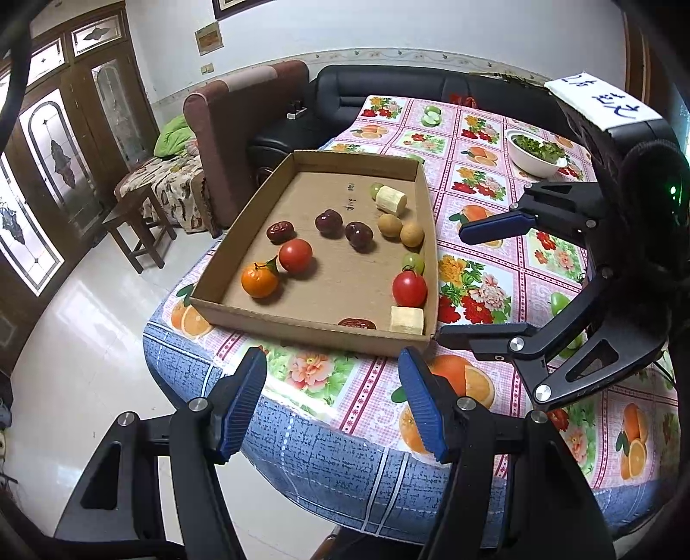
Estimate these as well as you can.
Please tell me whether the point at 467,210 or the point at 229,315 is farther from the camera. the point at 467,210
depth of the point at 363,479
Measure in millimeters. approx. 145 millimeters
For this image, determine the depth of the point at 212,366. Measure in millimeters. approx. 208 millimeters
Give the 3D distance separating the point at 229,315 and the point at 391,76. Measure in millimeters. approx. 1664 millimeters
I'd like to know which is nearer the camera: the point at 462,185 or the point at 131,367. the point at 462,185
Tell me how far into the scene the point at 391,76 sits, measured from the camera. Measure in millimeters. approx. 1204 millimeters
